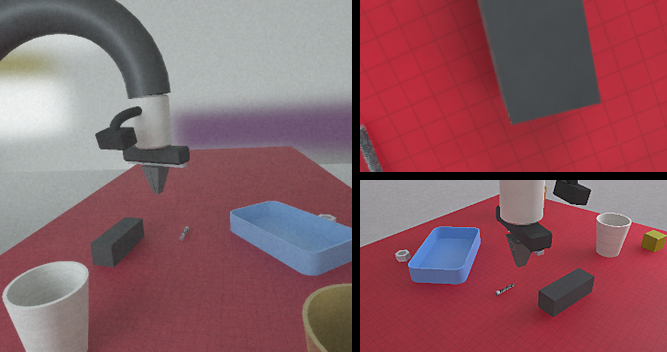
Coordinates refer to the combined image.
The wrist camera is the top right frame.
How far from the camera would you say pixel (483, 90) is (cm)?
Roughly 17.3 cm

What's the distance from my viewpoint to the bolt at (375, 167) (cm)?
Roughly 16.9 cm

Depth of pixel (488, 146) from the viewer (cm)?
Roughly 18.2 cm

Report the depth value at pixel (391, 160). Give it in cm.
Roughly 17.7 cm

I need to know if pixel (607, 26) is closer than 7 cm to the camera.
Nope

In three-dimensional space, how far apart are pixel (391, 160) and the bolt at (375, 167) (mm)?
Roughly 9 mm

